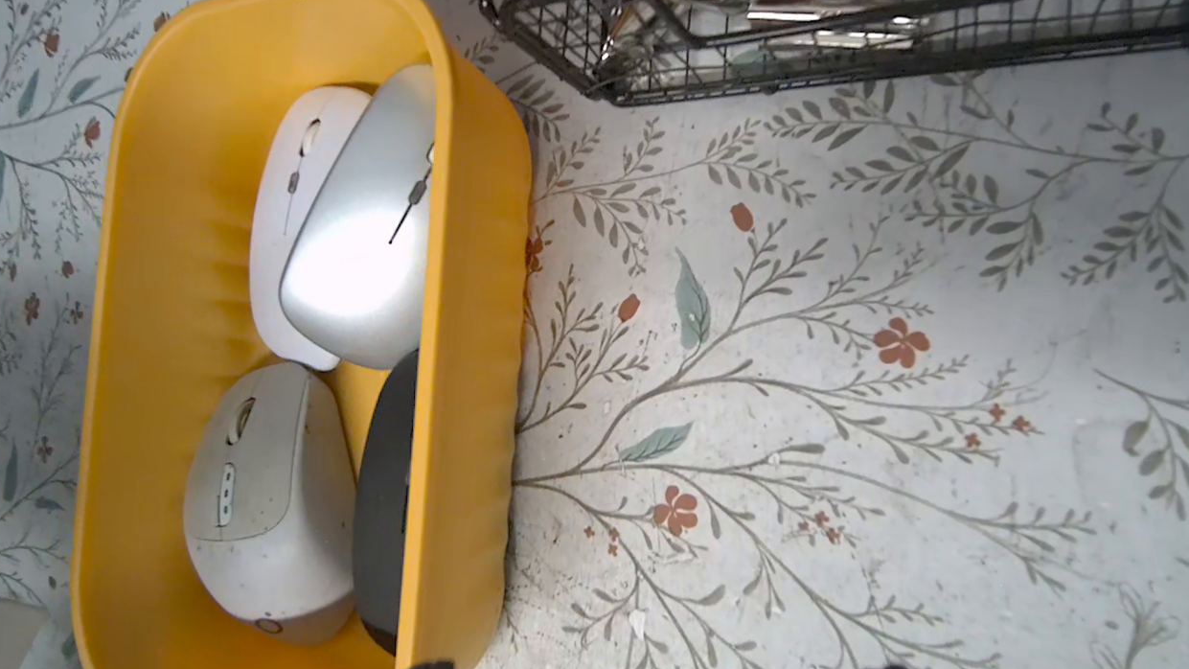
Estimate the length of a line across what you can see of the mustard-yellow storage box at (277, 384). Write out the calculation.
True size ≈ 16.9 cm
Opposite edges: (89, 371), (515, 401)
Apparent size = √((515 − 89)² + (401 − 371)²) = 427 px
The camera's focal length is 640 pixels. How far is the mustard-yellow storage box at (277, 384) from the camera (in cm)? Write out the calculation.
Distance = focal length × true size ÷ apparent size = 640 × 16.9 ÷ 427 = 25.3 cm
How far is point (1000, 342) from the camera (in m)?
0.190
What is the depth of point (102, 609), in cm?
24.5
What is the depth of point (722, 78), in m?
0.222
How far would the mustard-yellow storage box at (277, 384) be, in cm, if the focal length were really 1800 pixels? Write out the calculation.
Distance = focal length × true size ÷ apparent size = 1800 × 16.9 ÷ 427 = 71.2 cm
